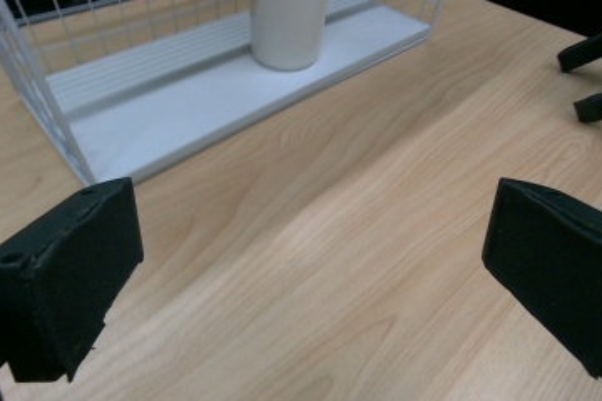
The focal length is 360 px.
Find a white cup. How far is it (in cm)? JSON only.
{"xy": [286, 32], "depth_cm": 30.3}
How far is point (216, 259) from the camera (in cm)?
22.3
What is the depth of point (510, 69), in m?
0.403
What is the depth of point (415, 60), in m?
0.397
